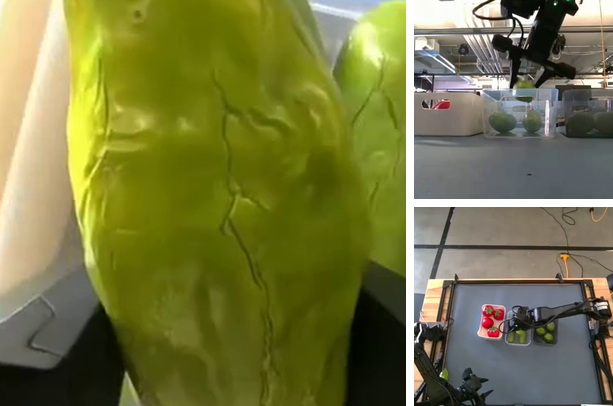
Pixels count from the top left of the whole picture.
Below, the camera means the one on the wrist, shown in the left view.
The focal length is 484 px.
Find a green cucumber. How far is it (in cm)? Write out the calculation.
Location: (211, 197)
Opposite edges: (73, 188), (358, 174)
Size in the image = √((358 - 73)² + (188 - 174)²) = 285 px
Real size ≈ 4.3 cm
Distance from the camera = focal length × real size / size in the image = 484 × 4.3 / 285 = 7.3 cm
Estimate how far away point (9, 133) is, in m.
0.160
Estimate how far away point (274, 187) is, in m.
0.068
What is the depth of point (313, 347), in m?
0.075
